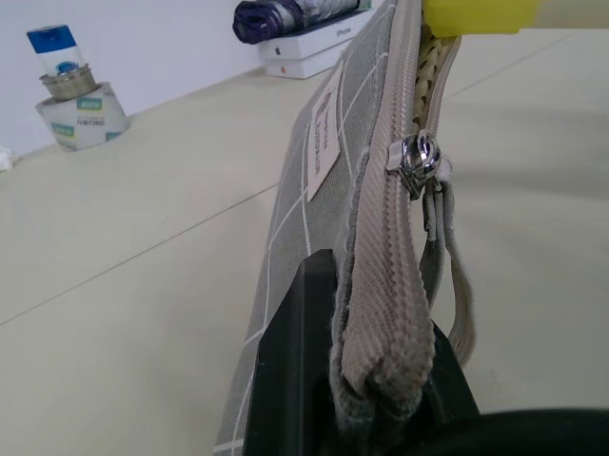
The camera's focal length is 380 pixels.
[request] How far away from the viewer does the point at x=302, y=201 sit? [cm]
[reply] Roughly 14.1 cm
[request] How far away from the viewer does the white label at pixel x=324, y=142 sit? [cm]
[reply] Roughly 14.0 cm
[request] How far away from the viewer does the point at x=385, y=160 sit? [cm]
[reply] Roughly 7.8 cm
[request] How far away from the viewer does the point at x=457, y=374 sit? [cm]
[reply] Roughly 6.3 cm
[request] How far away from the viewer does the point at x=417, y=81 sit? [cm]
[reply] Roughly 10.1 cm
